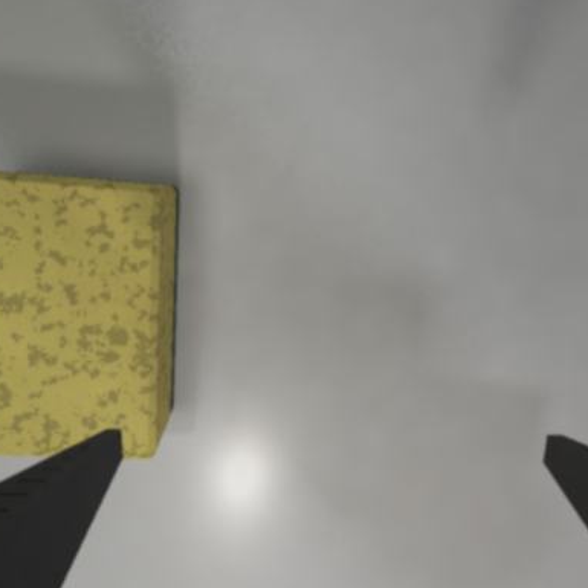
Per the wrist feed, pointing the jaws at the sponge needs a move up.
Pixel 118,353 lies roughly 7.7 cm from the fingertips.
In the left-right direction, the sponge is displaced from the claw by 8.0 cm to the left.
